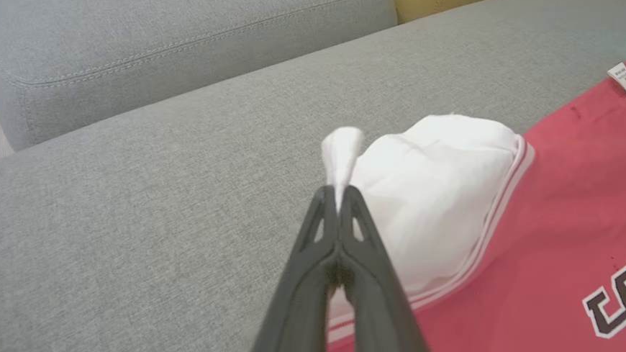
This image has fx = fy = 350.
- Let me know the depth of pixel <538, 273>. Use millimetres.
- Roughly 186 mm from the viewpoint.
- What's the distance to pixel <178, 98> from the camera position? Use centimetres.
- Looks like 32.5 cm.
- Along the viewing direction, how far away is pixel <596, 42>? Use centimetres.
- I'd say 35.0 cm.
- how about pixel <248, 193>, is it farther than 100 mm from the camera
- yes
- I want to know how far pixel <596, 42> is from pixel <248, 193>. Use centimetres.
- Around 40.1 cm.
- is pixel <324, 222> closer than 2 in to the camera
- no
